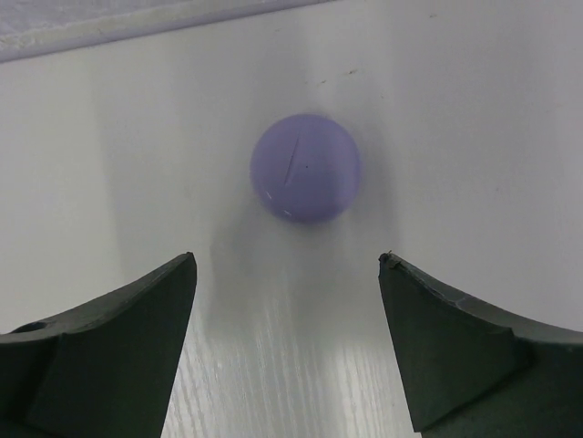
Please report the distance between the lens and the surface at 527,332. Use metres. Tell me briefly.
The z-distance from the camera to the surface at 527,332 is 0.070 metres.
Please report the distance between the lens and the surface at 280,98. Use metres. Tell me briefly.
The z-distance from the camera to the surface at 280,98 is 0.172 metres.
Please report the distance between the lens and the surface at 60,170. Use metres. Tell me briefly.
The z-distance from the camera to the surface at 60,170 is 0.173 metres.
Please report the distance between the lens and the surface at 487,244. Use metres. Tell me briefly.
The z-distance from the camera to the surface at 487,244 is 0.171 metres.
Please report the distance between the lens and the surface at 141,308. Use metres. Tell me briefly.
The z-distance from the camera to the surface at 141,308 is 0.095 metres.
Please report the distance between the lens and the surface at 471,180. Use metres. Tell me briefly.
The z-distance from the camera to the surface at 471,180 is 0.172 metres.
